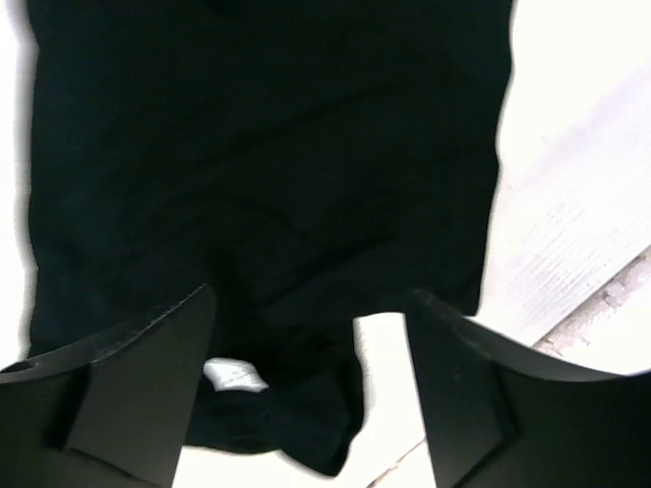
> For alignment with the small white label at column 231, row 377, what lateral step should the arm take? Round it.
2 inches left
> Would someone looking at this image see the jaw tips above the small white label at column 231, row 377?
Yes
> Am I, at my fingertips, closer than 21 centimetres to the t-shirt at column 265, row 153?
Yes
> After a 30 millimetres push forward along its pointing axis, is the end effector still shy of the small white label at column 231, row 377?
No
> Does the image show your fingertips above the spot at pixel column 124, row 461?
Yes
